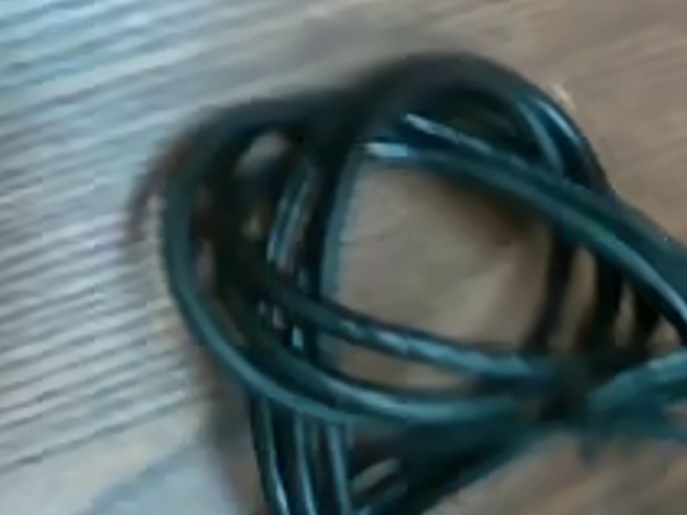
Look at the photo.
distance camera the spot at pixel (359, 210)
A rough figure will do.
Answer: approximately 19 cm
what is distance of the spot at pixel (265, 96) to the camera
A rough figure will do.
Answer: approximately 19 cm
What's the distance to the spot at pixel (174, 415) from the camera position? A rough figure will do.
Answer: approximately 19 cm
Distance from the spot at pixel (538, 57) to the spot at pixel (174, 415)? A rough figure will do.
Answer: approximately 9 cm
What is the distance between the camera and the spot at pixel (297, 288)? A rough figure will do.
Answer: approximately 16 cm
I'm wondering how far the spot at pixel (359, 210) is from the spot at pixel (265, 96). A rough figure will do.
Answer: approximately 3 cm
camera to the spot at pixel (538, 57) distance pls
A rough figure will do.
Answer: approximately 21 cm
